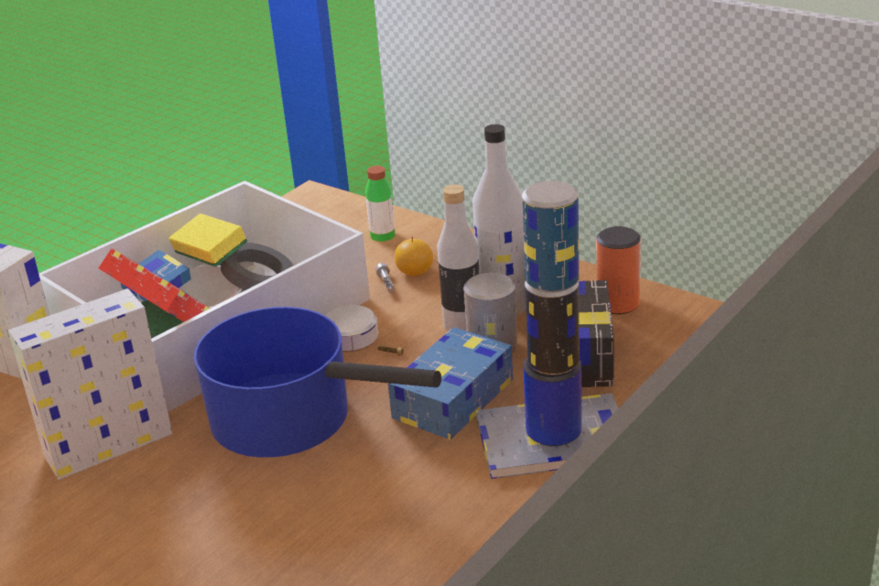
Estimate the real-world distance between the can near [552, 330] and the point at [863, 15]. (in metres) Reply in plain English. Straight-line distance, the can near [552, 330] to the point at [863, 15]: 3.53 m.
For this image, determine the depth of the point at [276, 189]. (in metres) Answer in a sentence. Along the camera's viewing axis, the point at [276, 189] is 4.36 m out.
Taking depth into account, what's the distance between the box near [461, 385] and the bottle near [379, 205] (metres)? Answer in a sentence. A string stretched from the box near [461, 385] to the bottle near [379, 205] would measure 0.54 m.
Check which of the box near [461, 385] and the bottle near [379, 205] is farther from the camera. Answer in a sentence. Of the box near [461, 385] and the bottle near [379, 205], the one farther from the camera is the bottle.
